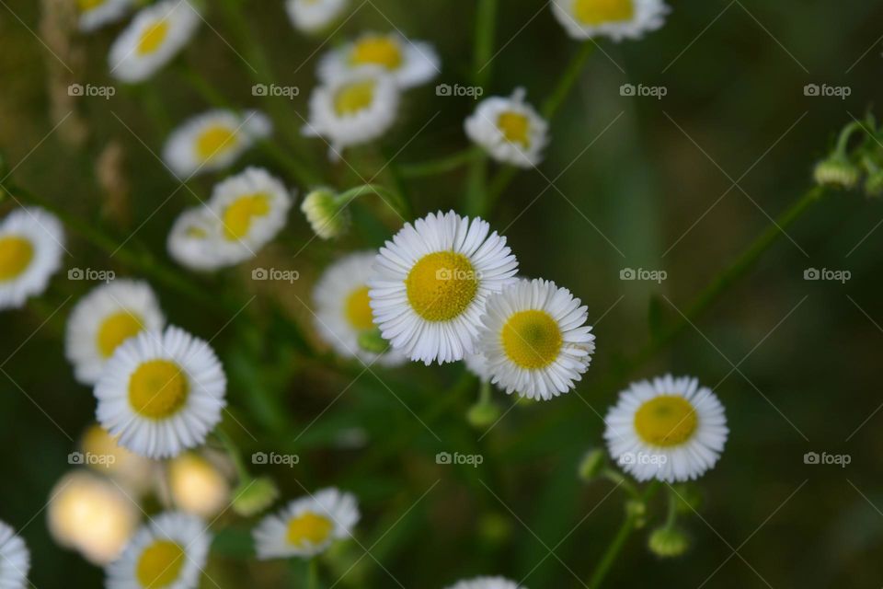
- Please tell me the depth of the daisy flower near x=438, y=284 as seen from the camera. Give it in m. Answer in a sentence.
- The estimated depth of the daisy flower near x=438, y=284 from the camera is 0.139 m.
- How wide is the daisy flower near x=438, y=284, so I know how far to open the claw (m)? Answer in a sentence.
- The width across the daisy flower near x=438, y=284 works out to 0.017 m.
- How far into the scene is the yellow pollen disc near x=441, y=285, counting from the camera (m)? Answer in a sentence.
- In camera coordinates, the yellow pollen disc near x=441, y=285 has a depth of 0.139 m.
